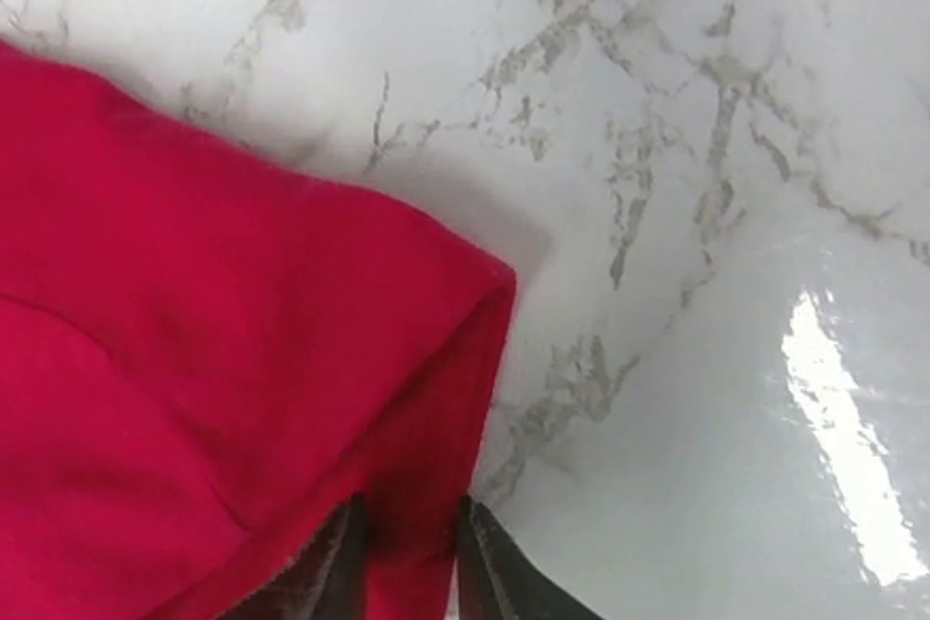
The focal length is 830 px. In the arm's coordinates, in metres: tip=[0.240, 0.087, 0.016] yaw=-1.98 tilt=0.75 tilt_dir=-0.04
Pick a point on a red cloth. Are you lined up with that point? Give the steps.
Red cloth: at (77, 355)
Spot straight below the gripper: (410, 521)
Offset right in the image ≈ -0.065 m
Offset up in the image ≈ 0.029 m
Image right, in the arm's axes = (cos(yaw), sin(yaw)) = (cos(-1.98), sin(-1.98)) = (-0.398, -0.917)
Image up, in the arm's axes = (-sin(yaw), cos(yaw)) = (0.917, -0.398)
Move = offset right × image right + offset up × image up = -0.065 × (-0.398, -0.917) + 0.029 × (0.917, -0.398) = (0.052, 0.048) m
Goal = tip + move = (0.240, 0.087) + (0.052, 0.048) = (0.292, 0.135) m
Distance to move = √(0.052² + 0.048²) = 0.071 m
Lined up (within 0.02 m)? 0.071 ≥ 0.02, so no
